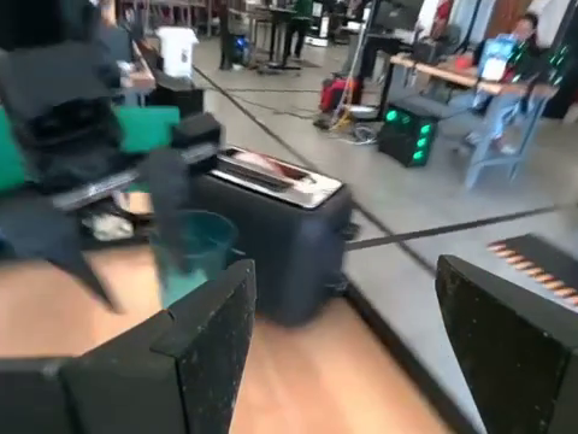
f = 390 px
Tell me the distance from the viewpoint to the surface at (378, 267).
2.17 m

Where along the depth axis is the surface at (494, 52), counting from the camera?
3.05 m

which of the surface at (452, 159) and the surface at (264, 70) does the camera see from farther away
The surface at (264, 70)

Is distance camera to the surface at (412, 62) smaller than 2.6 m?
No

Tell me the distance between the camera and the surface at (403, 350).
0.49 m

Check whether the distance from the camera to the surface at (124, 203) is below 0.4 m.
No

